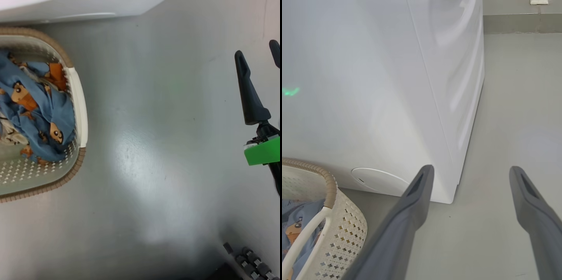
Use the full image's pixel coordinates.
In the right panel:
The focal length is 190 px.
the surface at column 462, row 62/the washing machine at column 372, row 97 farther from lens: the surface at column 462, row 62
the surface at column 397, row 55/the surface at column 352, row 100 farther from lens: the surface at column 352, row 100
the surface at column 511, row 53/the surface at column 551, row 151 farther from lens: the surface at column 511, row 53
